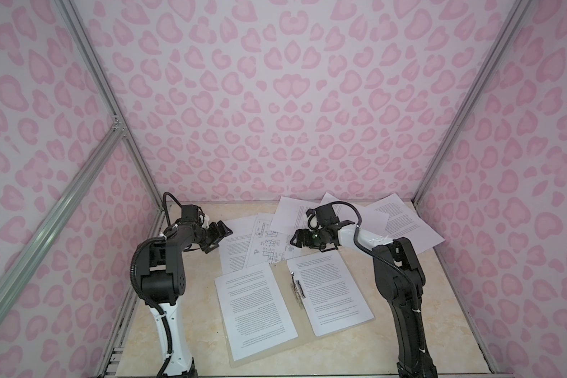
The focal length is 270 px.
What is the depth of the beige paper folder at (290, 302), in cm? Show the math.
Physical size ≈ 30.5 cm
Edges: (276, 261), (303, 344)
Apparent size = √((303 - 276)² + (344 - 261)²) = 87 px
Depth = focal length · physical size / apparent size = 270 · 30.5 / 87 = 94.7 cm
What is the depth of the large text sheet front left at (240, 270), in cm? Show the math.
Physical size ≈ 20.7 cm
Edges: (214, 278), (267, 262)
Apparent size = √((267 - 214)² + (278 - 262)²) = 55 px
Depth = focal length · physical size / apparent size = 270 · 20.7 / 55 = 101.6 cm
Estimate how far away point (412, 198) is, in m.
1.251
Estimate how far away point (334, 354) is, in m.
0.822
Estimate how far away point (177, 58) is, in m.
0.824
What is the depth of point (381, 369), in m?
0.793
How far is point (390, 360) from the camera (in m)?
0.816
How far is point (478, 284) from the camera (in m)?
0.917
